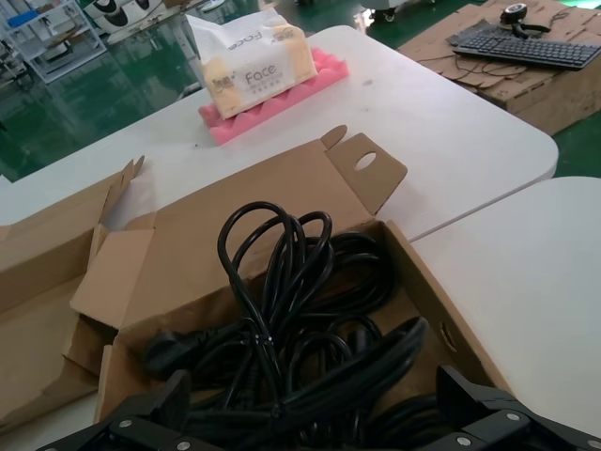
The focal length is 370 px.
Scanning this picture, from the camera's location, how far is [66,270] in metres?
0.442

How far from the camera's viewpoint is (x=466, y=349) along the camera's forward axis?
8.06 inches

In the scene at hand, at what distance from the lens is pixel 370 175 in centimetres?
33.5

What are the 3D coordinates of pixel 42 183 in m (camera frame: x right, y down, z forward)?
(-0.502, -0.085, 0.705)

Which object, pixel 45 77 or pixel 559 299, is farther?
pixel 45 77

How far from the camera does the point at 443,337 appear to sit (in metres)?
0.240

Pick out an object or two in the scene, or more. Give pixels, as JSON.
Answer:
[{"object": "cords", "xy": [319, 399]}]

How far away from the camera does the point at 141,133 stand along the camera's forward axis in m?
0.705

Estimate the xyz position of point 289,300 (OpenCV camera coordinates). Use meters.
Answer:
(-0.009, 0.051, 0.261)

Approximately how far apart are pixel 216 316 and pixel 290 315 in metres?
0.077

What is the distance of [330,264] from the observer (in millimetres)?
259

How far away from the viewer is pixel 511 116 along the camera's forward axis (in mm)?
387

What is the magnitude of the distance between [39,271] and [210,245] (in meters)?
0.241

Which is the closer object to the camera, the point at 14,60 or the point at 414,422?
the point at 414,422

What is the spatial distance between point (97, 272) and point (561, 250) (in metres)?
0.399

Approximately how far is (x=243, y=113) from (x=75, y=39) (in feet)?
20.126

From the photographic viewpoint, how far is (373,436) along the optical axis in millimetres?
212

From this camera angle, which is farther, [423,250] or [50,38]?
[50,38]
